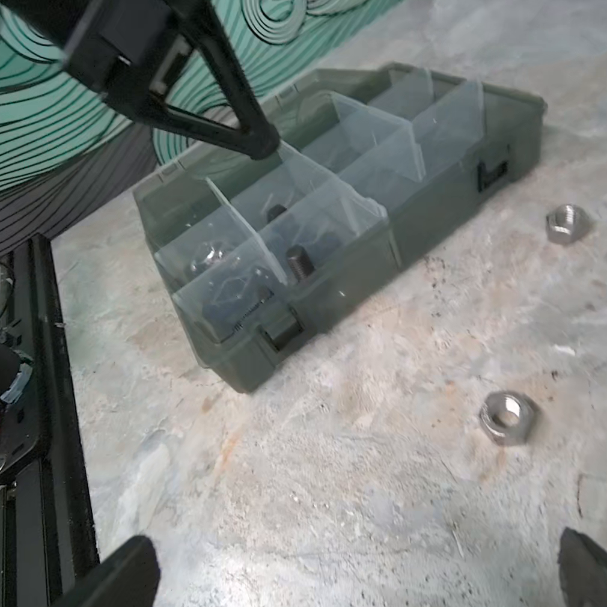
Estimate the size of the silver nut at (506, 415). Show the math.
Real size: about 3.0 cm
Endpoints: (497, 443), (514, 392)
Apparent size = sqrt((514 - 497)^2 + (443 - 392)^2) = 54 px
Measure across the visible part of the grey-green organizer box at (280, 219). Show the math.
Real size: about 30.1 cm
Endpoints: (174, 304), (459, 78)
Apparent size = sqrt((459 - 174)^2 + (304 - 78)^2) = 364 px
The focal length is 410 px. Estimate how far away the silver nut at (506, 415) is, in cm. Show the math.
Distance = focal length * real size / apparent size = 410 * 3.0 / 54 = 22.8 cm
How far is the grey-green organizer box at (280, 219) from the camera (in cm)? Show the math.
Distance = focal length * real size / apparent size = 410 * 30.1 / 364 = 33.9 cm
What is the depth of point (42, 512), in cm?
28.1
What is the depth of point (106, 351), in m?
0.371
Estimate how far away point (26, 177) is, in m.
0.549
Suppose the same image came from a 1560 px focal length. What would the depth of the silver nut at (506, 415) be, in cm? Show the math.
Distance = focal length * real size / apparent size = 1560 * 3.0 / 54 = 86.7 cm
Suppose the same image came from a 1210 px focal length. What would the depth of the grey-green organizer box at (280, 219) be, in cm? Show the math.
Distance = focal length * real size / apparent size = 1210 * 30.1 / 364 = 100.1 cm
